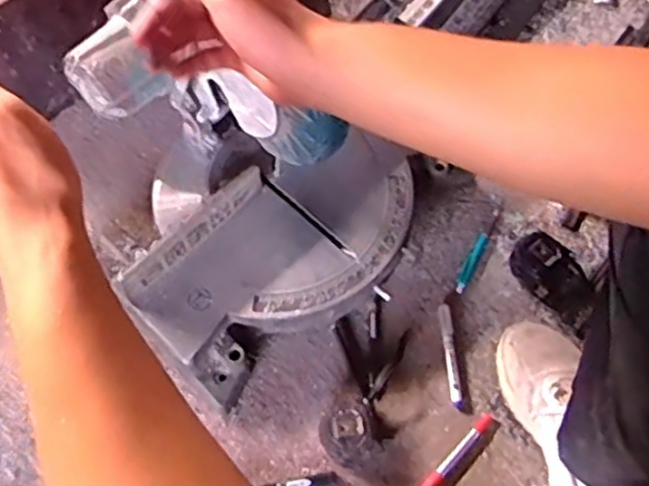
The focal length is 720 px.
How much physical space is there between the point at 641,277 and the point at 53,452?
0.48 metres

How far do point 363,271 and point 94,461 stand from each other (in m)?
0.61

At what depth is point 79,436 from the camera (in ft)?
0.98

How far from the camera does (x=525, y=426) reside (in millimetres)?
882

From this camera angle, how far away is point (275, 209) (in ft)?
2.99

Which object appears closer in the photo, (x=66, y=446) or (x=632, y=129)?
(x=66, y=446)

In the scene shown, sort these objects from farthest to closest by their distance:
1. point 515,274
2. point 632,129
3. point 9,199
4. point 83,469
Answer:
point 515,274
point 632,129
point 9,199
point 83,469

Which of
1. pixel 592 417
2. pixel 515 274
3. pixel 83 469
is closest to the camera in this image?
pixel 83 469

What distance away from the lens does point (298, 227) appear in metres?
0.90

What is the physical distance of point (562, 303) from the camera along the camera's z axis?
95.4 cm

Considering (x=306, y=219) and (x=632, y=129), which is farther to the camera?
(x=306, y=219)

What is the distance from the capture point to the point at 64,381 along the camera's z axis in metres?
0.31

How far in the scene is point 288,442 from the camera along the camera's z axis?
0.87m

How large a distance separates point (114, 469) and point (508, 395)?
678mm

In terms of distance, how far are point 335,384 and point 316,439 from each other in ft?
0.23

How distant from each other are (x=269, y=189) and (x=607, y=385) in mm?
456

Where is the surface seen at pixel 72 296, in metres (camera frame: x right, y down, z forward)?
(-0.115, 0.025, 0.323)

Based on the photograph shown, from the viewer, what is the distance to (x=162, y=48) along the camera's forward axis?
491 millimetres

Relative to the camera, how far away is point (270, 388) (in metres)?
0.89

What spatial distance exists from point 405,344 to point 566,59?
0.56 m

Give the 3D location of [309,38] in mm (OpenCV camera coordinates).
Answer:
(-9, -126, 444)

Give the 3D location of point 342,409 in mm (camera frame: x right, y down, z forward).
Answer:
(21, 195, 847)

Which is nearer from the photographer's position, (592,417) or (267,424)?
(592,417)
